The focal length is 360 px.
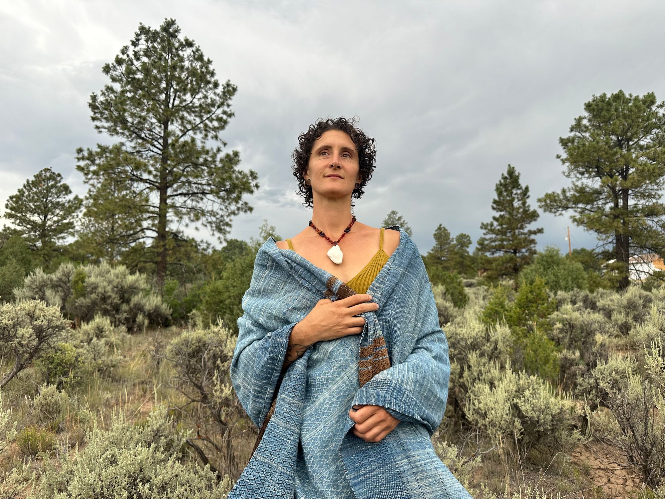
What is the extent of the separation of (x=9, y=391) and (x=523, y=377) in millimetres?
5414

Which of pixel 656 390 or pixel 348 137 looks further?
pixel 656 390

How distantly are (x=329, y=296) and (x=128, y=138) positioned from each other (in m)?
15.5

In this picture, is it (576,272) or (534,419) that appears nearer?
(534,419)

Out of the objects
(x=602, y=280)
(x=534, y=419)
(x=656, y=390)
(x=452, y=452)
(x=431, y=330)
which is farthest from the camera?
(x=602, y=280)

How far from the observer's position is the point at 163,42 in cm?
1498

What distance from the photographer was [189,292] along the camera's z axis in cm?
1269

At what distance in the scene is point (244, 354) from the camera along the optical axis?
1719 mm

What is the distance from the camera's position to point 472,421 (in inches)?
132

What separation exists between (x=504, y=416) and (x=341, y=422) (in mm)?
2276

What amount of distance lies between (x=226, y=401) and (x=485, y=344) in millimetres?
3139

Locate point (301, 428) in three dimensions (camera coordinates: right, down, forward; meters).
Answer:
(-0.13, 0.76, 1.53)

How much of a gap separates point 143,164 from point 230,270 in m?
8.11

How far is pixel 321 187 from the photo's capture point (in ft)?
6.16

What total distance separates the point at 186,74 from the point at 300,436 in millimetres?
16593

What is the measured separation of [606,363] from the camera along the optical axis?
432 cm

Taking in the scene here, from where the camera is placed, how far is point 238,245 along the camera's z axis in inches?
1275

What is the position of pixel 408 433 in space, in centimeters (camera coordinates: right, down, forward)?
(31, 74, 145)

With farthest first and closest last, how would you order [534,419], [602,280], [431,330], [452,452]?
[602,280], [534,419], [452,452], [431,330]

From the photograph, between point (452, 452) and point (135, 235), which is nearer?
point (452, 452)

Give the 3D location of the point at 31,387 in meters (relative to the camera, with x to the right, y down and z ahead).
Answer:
(-3.42, 1.56, 4.09)

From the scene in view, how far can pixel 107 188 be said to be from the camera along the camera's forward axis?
44.2 ft

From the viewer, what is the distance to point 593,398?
12.1 feet
